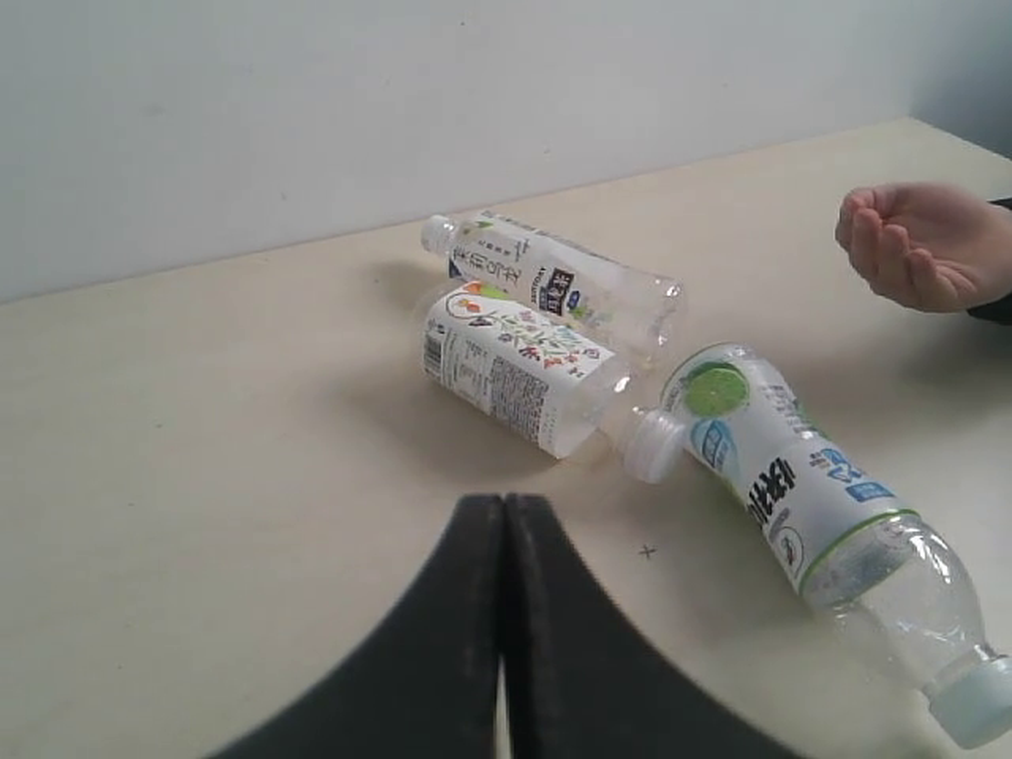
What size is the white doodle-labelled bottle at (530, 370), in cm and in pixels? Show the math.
True size ≈ 17.3 cm
Edge pixels: (429, 306), (672, 460)
Size in the image = √((672 − 429)² + (460 − 306)²) = 288 px
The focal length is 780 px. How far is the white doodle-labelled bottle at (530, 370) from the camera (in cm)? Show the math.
Depth = focal length × true size ÷ size in the image = 780 × 17.3 ÷ 288 = 46.9 cm
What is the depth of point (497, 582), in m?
0.094
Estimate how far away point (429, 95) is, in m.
0.630
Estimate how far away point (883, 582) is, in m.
0.351
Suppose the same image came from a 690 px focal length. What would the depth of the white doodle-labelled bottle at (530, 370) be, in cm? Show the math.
Depth = focal length × true size ÷ size in the image = 690 × 17.3 ÷ 288 = 41.4 cm
